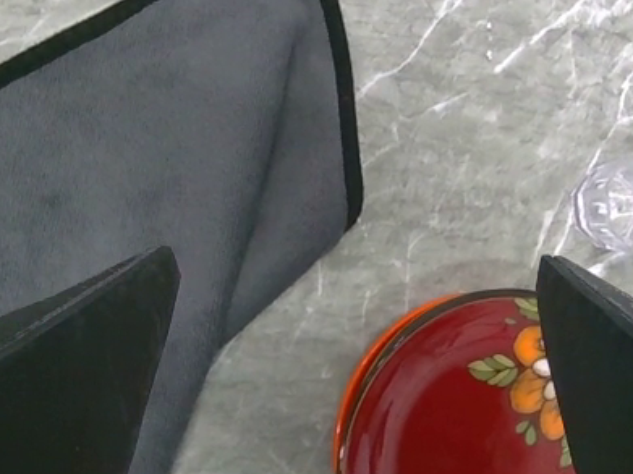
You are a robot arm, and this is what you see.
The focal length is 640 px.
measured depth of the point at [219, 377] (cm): 32.0
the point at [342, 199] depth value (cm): 30.4
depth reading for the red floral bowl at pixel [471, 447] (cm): 30.3
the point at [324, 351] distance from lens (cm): 32.8
